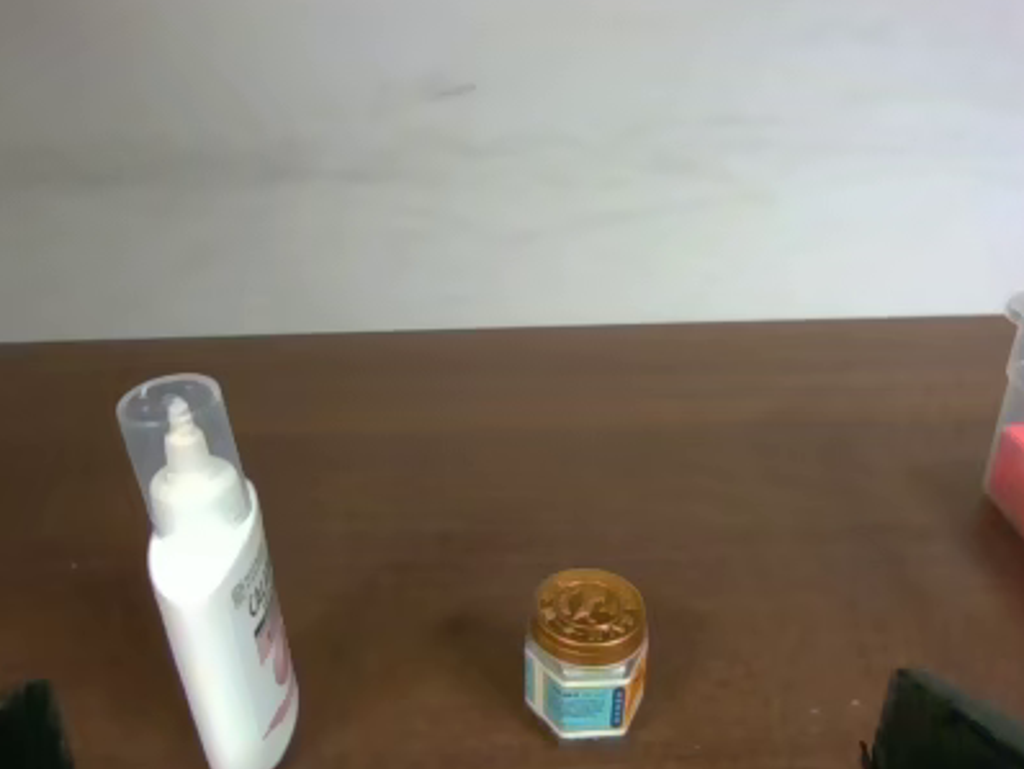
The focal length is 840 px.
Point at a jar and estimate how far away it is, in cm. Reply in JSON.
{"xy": [587, 628], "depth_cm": 28.2}
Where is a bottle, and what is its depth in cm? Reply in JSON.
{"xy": [209, 559], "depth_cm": 24.0}
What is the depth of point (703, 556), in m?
0.389
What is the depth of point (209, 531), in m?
0.240
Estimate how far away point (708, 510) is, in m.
0.419
